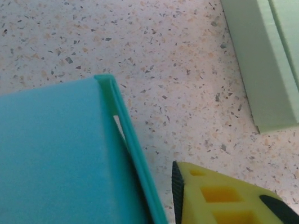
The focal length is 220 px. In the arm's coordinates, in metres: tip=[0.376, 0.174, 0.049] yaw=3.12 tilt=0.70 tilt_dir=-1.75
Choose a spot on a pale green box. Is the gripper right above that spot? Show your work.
Pale green box: pixel (285, 32)
Spot straight below the gripper: (146, 164)
Gap right in the picture ≈ 0.069 m
Gap up in the picture ≈ 0.066 m
Picture right, in the arm's axes = (cos(yaw), sin(yaw)) = (cos(3.12), sin(3.12)) = (-1.000, 0.022)
Picture up, in the arm's axes = (-sin(yaw), cos(yaw)) = (-0.022, -1.000)
Move = gap right * picture right + gap up * picture up = 0.069 * (-1.000, 0.022) + 0.066 * (-0.022, -1.000) = (-0.070, -0.064) m
Target = tip + move = (0.376, 0.174) + (-0.070, -0.064) = (0.306, 0.110) m
Distance to move = sqrt((-0.070)^2 + (-0.064)^2) = 0.095 m
Lined up (within 0.02 m)? 0.095 >= 0.02, so no
